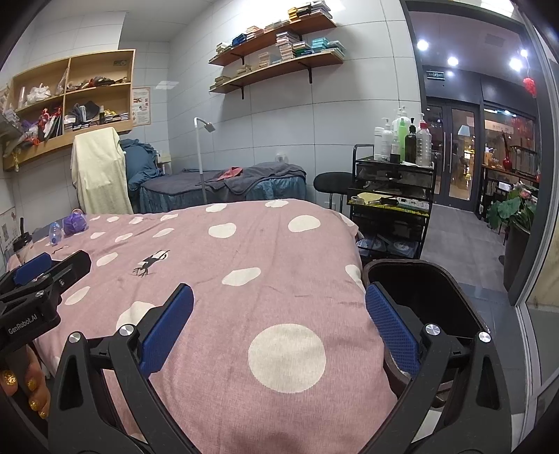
**Question:** Check: the bin near (437,286) nearer than 0.2 m to camera?
(A) Yes
(B) No
**Answer:** (B) No

**Question:** Which one is more in the foreground, the point at (259,182) or the point at (412,251)?
(A) the point at (259,182)
(B) the point at (412,251)
**Answer:** (B) the point at (412,251)

**Question:** The point at (183,167) is how far from the camera?
(A) 2.586 m
(B) 0.696 m
(C) 1.342 m
**Answer:** (A) 2.586 m

**Question:** Of the point at (382,276) and the point at (153,163), which one is farther from the camera?
(A) the point at (153,163)
(B) the point at (382,276)
**Answer:** (A) the point at (153,163)

